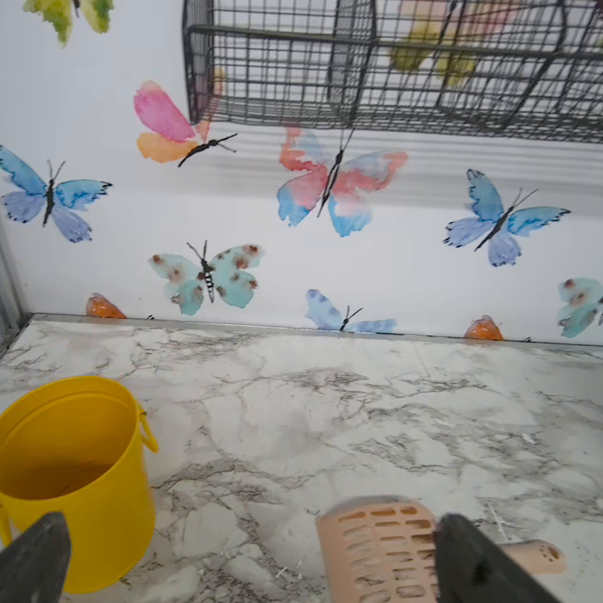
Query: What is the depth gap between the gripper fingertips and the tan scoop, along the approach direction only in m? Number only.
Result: 0.129
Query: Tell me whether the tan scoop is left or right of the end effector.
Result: right
